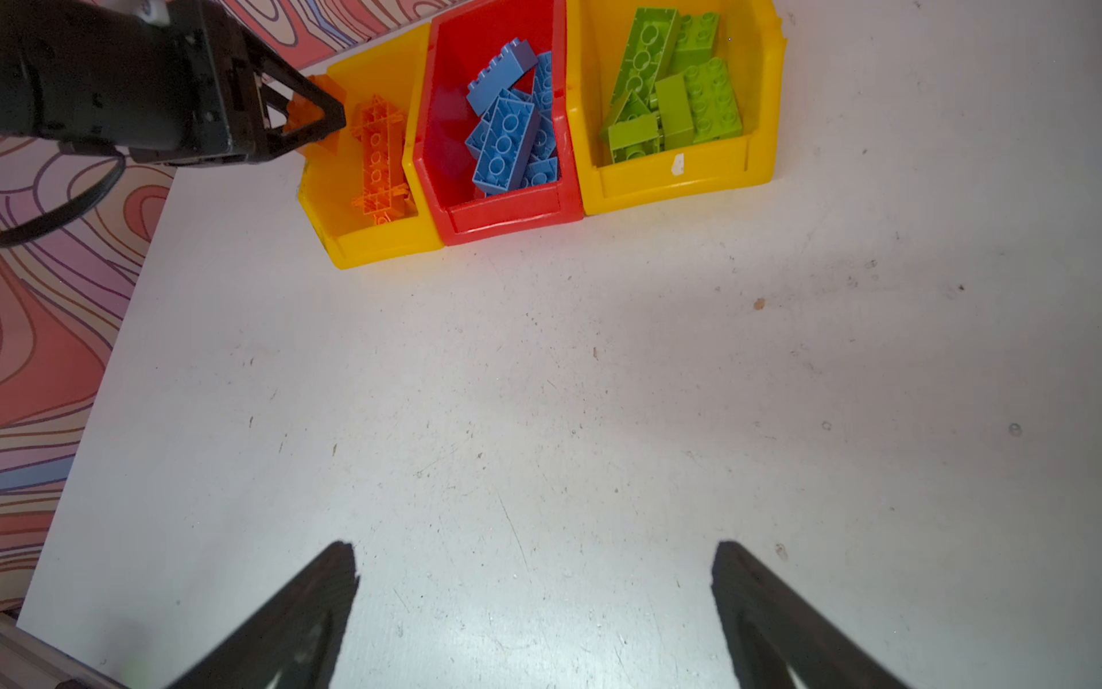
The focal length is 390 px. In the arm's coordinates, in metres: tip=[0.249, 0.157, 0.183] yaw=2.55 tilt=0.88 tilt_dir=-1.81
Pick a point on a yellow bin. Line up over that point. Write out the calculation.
Yellow bin: pixel (729, 163)
Going straight down, the gripper lands at: (627, 519)
Offset right in the picture ≈ 0.086 m
Offset up in the picture ≈ 0.198 m
Picture right, in the arm's axes = (cos(yaw), sin(yaw)) = (cos(2.55), sin(2.55)) = (-0.830, 0.558)
Picture up, in the arm's axes = (-sin(yaw), cos(yaw)) = (-0.558, -0.830)
Move = offset right × picture right + offset up × picture up = 0.086 × (-0.830, 0.558) + 0.198 × (-0.558, -0.830) = (-0.182, -0.116) m
Target = tip + move = (0.249, 0.157) + (-0.182, -0.116) = (0.067, 0.041) m
Length of the move = √((-0.182)² + (-0.116)²) = 0.216 m
Already lined up (within 0.02 m)? 0.216 ≥ 0.02, so no
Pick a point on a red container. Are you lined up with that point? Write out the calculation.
Red container: pixel (472, 30)
Going straight down, the gripper lands at: (627, 519)
Offset right in the picture ≈ -0.088 m
Offset up in the picture ≈ 0.365 m
Picture right, in the arm's axes = (cos(yaw), sin(yaw)) = (cos(2.55), sin(2.55)) = (-0.830, 0.558)
Picture up, in the arm's axes = (-sin(yaw), cos(yaw)) = (-0.558, -0.830)
Move = offset right × picture right + offset up × picture up = -0.088 × (-0.830, 0.558) + 0.365 × (-0.558, -0.830) = (-0.131, -0.352) m
Target = tip + move = (0.249, 0.157) + (-0.131, -0.352) = (0.118, -0.195) m
Length of the move = √((-0.131)² + (-0.352)²) = 0.376 m
Lined up (within 0.02 m)? 0.376 ≥ 0.02, so no
